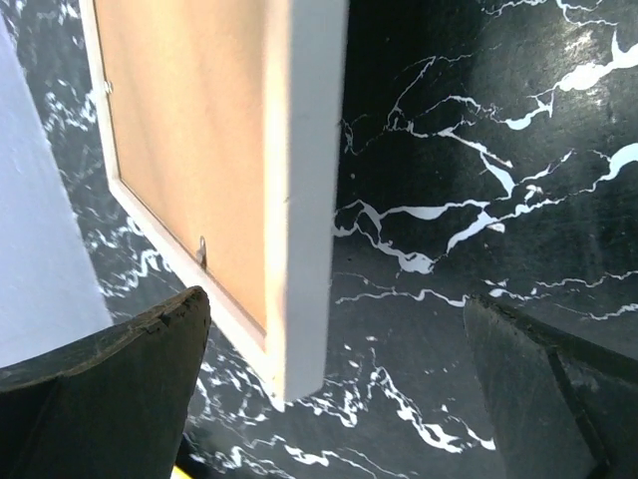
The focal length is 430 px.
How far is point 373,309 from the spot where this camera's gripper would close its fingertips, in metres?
0.109

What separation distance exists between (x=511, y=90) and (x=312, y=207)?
0.311 feet

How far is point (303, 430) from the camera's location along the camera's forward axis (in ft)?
1.118

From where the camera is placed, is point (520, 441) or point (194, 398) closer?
point (520, 441)

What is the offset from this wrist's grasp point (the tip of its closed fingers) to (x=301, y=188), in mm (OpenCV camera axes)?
(-12, -36, -7)

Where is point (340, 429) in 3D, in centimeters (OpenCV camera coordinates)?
(1.6, 13.6, 30.6)

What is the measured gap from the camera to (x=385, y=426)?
27.2cm

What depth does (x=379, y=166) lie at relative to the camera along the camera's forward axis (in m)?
0.222

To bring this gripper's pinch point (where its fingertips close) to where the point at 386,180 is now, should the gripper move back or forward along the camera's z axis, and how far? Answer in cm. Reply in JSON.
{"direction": "forward", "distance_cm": 7.2}

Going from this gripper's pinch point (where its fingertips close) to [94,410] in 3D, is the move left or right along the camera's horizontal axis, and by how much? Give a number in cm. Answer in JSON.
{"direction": "left", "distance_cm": 4.8}

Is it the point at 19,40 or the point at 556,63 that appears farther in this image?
the point at 19,40

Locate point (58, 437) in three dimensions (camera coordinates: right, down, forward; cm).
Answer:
(-4.3, 3.2, 7.2)

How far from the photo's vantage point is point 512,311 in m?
0.115

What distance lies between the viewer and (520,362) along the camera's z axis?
101 millimetres

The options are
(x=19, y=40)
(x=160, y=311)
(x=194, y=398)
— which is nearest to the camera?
(x=160, y=311)

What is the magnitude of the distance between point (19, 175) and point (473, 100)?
594mm

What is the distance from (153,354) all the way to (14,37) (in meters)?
0.641

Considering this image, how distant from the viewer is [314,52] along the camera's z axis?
5.12 inches

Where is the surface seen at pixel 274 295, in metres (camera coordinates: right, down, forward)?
(-0.015, 0.020, 0.152)

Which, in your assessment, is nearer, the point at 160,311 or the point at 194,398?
the point at 160,311

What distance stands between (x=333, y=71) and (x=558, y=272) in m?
0.122

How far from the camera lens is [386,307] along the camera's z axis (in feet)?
0.804

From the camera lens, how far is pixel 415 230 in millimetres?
217

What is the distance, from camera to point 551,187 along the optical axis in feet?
0.545

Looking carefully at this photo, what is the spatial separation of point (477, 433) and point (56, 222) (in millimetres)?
578

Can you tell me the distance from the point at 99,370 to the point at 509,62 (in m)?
0.171

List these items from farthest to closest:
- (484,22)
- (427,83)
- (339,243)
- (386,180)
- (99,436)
(339,243), (386,180), (427,83), (484,22), (99,436)
